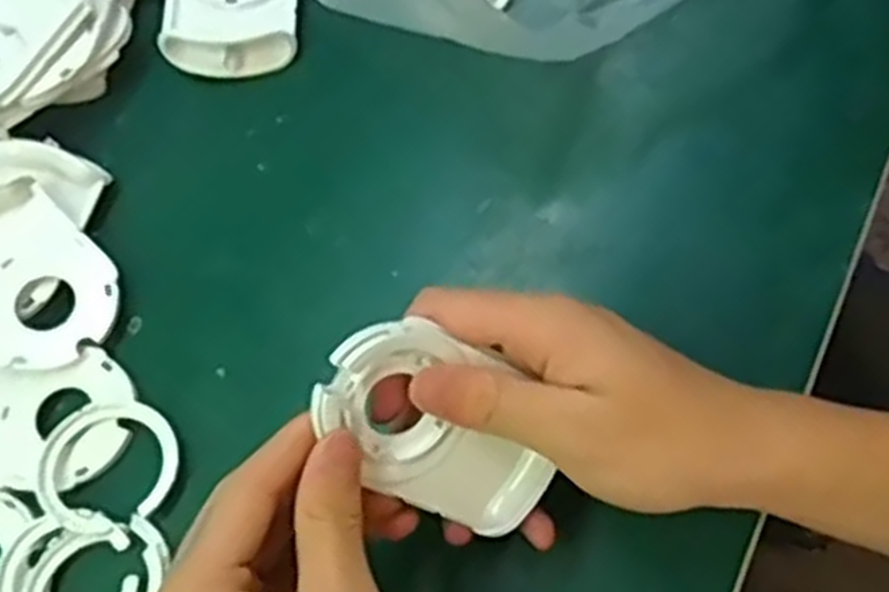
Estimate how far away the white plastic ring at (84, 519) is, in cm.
38.5
